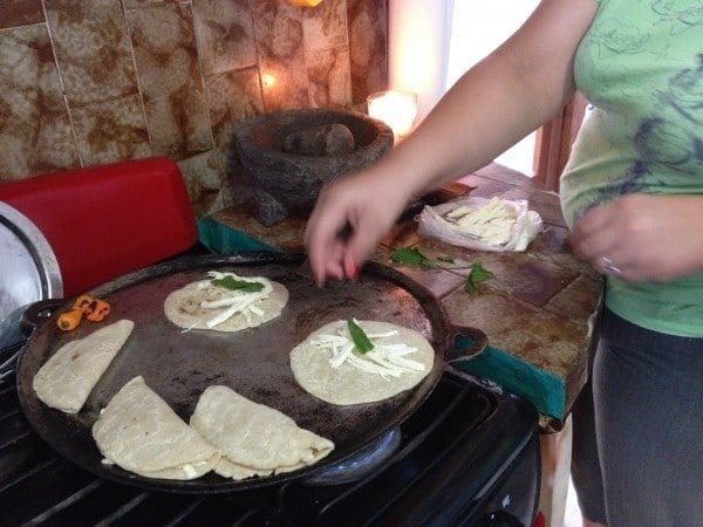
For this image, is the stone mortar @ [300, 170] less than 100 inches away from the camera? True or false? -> True
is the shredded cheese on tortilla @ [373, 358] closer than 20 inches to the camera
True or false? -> False
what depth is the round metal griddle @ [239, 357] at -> I'd say 45.9 inches.
